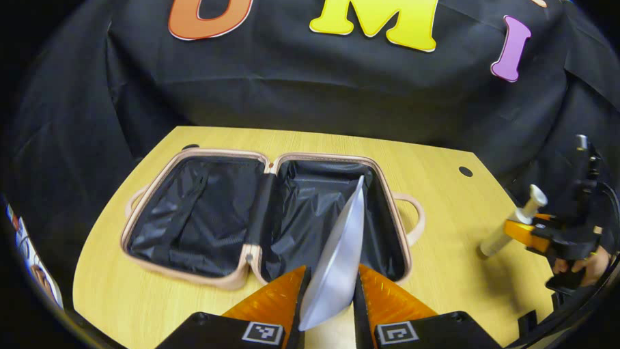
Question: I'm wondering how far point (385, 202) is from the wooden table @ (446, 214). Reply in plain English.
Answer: The distance from the wooden table @ (446, 214) to point (385, 202) is 19.6 cm.

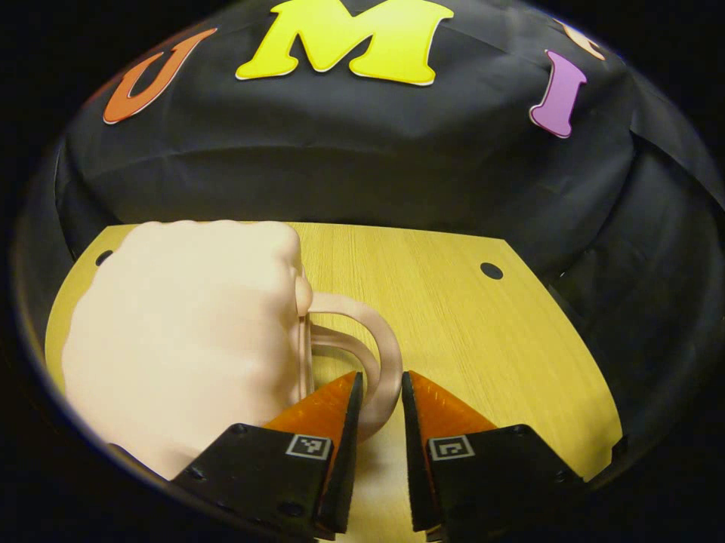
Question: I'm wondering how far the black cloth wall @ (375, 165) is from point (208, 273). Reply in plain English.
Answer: The distance from point (208, 273) to the black cloth wall @ (375, 165) is 34.1 cm.

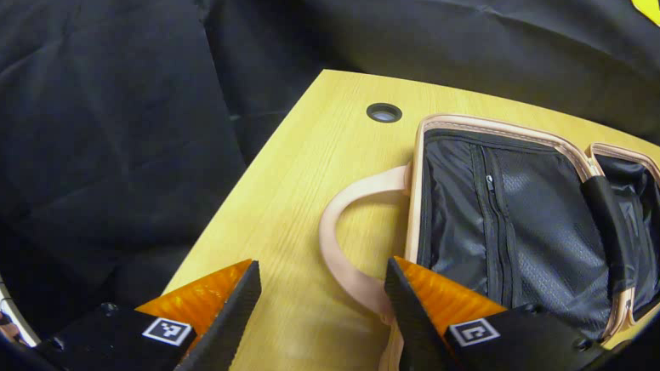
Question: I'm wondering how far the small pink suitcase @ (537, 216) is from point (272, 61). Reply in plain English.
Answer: The distance from point (272, 61) to the small pink suitcase @ (537, 216) is 51.2 cm.

